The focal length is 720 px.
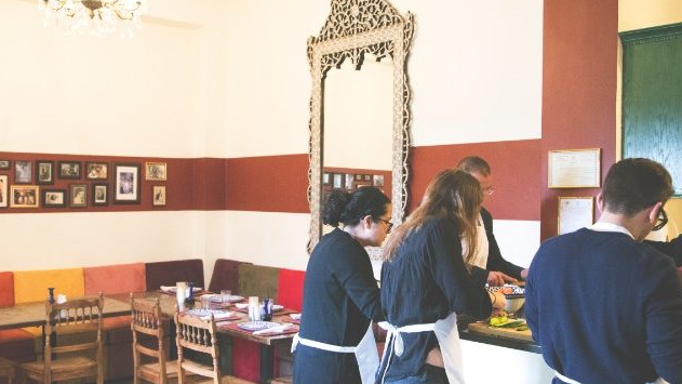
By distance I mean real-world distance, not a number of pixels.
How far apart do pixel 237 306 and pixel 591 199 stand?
2.77 meters

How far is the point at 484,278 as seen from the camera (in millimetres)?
3305

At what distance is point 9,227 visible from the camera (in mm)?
6675

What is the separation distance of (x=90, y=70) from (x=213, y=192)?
72.6 inches

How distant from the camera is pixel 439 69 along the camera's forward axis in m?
5.77

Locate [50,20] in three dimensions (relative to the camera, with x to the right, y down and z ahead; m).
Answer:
(-2.78, -1.64, 6.86)

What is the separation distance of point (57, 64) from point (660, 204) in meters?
6.12

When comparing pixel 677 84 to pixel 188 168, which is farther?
pixel 188 168

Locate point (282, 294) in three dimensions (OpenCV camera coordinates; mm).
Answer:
(-561, 986, 6908)

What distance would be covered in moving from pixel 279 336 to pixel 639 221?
289 cm

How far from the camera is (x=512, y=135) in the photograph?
5.25m

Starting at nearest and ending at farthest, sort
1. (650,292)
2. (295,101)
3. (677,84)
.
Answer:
(650,292) → (677,84) → (295,101)

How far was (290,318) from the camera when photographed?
5292 millimetres

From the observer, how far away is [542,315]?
7.84 feet

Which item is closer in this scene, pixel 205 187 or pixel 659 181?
pixel 659 181

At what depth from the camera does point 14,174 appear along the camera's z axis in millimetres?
6691

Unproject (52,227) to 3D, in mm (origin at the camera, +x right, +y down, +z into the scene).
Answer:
(-2802, 346, 6944)

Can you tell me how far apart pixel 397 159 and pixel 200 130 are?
114 inches

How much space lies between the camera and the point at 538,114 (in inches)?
200

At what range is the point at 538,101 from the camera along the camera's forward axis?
5.09m

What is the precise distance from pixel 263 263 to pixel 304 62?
6.94 ft

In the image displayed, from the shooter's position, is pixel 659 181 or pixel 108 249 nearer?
pixel 659 181

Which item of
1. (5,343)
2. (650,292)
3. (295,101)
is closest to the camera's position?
(650,292)
